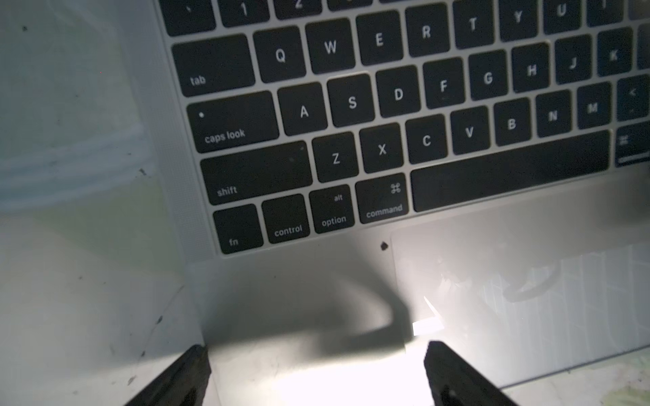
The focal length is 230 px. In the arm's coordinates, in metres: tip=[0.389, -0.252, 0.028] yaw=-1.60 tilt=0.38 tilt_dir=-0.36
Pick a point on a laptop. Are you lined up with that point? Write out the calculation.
Laptop: at (317, 280)
Spot straight below the gripper: (316, 336)
Offset right in the picture ≈ 0.000 m
Offset up in the picture ≈ 0.024 m
Picture right, in the arm's axes = (cos(yaw), sin(yaw)) = (cos(-1.60), sin(-1.60)) = (-0.029, -1.000)
Picture up, in the arm's axes = (-sin(yaw), cos(yaw)) = (1.000, -0.029)
Move = offset right * picture right + offset up * picture up = 0.000 * (-0.029, -1.000) + 0.024 * (1.000, -0.029) = (0.024, -0.001) m
Goal = tip + move = (0.389, -0.252) + (0.024, -0.001) = (0.413, -0.253) m
Distance to move = sqrt(0.024^2 + (-0.001)^2) = 0.024 m
Lined up (within 0.02 m)? 0.024 >= 0.02, so no
